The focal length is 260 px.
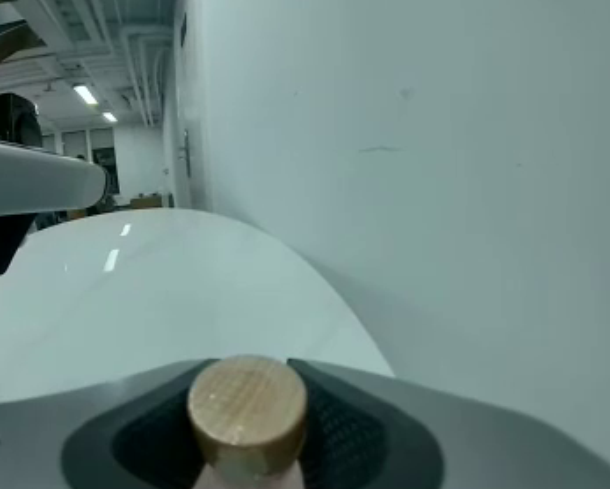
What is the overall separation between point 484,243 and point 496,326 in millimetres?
54

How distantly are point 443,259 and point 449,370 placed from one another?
0.280 ft

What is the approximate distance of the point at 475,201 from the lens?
167 mm

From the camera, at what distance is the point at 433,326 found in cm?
20.5

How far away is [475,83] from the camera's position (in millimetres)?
150

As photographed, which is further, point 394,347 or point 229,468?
point 394,347

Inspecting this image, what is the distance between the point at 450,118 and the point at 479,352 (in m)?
0.163

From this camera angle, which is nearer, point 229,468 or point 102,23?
point 229,468

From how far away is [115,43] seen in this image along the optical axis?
1524mm

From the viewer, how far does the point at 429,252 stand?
8.10 inches

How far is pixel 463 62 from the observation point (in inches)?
6.02

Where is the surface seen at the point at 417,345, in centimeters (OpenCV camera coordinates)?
(9.8, 8.6, 21.9)

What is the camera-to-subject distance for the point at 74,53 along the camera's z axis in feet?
4.770

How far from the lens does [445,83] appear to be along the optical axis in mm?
171

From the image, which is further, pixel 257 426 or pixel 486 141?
pixel 486 141

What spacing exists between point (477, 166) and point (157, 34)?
222.9 centimetres

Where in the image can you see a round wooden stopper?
(246, 419)

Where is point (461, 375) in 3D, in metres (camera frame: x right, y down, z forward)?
(0.118, 0.097, 0.180)
